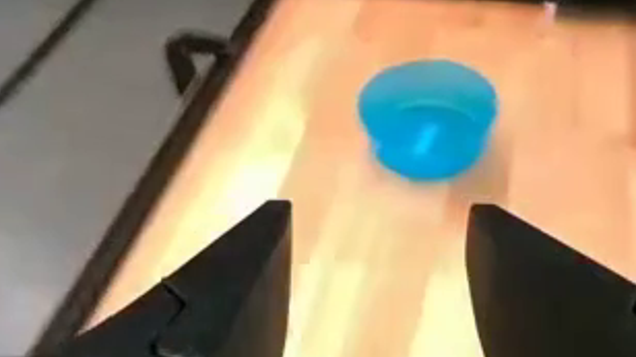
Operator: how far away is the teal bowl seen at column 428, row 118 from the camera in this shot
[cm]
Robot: Roughly 57.2 centimeters
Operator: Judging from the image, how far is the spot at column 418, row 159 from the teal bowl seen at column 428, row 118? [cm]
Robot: Roughly 4.6 centimeters
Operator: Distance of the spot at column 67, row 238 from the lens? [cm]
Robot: Roughly 167.9 centimeters
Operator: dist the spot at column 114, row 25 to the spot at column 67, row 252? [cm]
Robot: Roughly 94.6 centimeters
